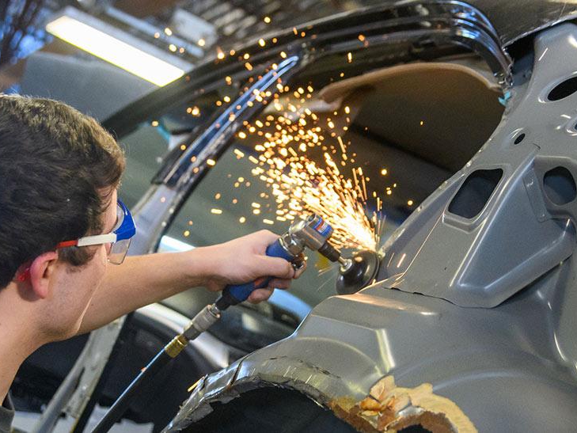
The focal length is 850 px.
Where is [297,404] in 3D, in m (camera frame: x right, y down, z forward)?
(0.01, 0.29, 1.32)

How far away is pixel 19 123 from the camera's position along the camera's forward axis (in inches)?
54.0

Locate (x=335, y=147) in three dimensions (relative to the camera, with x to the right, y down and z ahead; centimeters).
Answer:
(12, -18, 219)

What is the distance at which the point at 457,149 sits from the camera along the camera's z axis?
6.22 feet

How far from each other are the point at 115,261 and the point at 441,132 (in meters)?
0.80

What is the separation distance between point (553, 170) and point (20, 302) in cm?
90

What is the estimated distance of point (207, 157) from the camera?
8.69 ft

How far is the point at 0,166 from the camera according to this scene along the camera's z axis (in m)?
1.32

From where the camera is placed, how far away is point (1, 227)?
4.34 feet

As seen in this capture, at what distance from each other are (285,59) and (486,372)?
164 cm

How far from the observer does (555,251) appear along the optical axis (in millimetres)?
1299

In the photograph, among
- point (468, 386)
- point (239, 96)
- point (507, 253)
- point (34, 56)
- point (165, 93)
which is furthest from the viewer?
point (34, 56)

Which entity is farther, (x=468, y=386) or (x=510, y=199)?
(x=510, y=199)

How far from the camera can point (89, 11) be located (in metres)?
8.67

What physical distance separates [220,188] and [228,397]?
1.28m

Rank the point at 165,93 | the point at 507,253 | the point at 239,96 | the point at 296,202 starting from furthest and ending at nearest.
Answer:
the point at 165,93 → the point at 239,96 → the point at 296,202 → the point at 507,253

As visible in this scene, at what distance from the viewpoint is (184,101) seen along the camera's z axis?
10.3 ft

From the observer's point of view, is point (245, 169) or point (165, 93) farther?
point (165, 93)

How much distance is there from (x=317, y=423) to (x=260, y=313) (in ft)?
3.31

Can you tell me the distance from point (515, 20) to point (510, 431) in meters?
1.00

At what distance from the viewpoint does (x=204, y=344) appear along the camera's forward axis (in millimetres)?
2347

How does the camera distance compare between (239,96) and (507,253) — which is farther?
(239,96)

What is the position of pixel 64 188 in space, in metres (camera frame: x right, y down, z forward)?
(-0.37, -0.05, 1.38)
